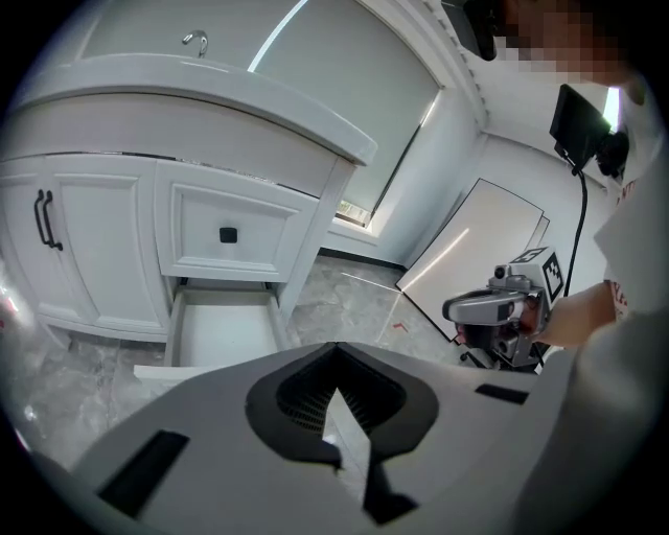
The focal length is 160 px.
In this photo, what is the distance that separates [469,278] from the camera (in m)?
1.383

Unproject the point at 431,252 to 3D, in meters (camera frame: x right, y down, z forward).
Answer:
(1.158, -0.192, 1.733)

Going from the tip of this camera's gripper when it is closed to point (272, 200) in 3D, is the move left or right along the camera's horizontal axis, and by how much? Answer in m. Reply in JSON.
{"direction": "left", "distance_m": 0.123}

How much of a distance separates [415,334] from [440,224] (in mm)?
2068

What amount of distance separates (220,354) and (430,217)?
2.708 m

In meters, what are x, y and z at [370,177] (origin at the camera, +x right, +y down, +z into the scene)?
(0.405, -1.051, 1.647)

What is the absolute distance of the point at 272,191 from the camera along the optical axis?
255mm

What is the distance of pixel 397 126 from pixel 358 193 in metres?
0.922

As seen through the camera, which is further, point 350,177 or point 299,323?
point 299,323

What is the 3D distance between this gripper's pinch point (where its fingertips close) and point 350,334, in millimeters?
919

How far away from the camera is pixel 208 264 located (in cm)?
27.2

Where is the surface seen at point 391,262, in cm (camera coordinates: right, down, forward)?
(88.4, -8.6, 240.4)

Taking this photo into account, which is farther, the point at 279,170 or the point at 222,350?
the point at 222,350

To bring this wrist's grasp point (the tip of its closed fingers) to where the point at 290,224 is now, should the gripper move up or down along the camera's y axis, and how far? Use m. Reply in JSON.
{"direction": "up", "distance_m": 0.144}

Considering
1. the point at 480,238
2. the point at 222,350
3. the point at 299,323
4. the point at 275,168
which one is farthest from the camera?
the point at 480,238

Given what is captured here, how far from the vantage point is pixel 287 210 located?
11.33 inches

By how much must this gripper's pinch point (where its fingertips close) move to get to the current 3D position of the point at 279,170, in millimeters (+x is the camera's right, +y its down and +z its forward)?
(-106, -226, 135)

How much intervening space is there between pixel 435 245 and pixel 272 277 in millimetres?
1943

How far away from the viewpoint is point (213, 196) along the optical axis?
0.213 meters

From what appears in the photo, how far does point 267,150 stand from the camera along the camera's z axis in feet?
0.704

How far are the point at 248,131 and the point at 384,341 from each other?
3.952 ft

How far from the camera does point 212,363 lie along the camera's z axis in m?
0.267

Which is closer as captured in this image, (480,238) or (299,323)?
(299,323)

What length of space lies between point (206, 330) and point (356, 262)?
5.983ft

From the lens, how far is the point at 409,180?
62.96 inches

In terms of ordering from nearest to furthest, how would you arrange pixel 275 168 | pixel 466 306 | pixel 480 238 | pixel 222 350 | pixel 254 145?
pixel 466 306, pixel 254 145, pixel 275 168, pixel 222 350, pixel 480 238

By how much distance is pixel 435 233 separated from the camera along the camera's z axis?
2439mm
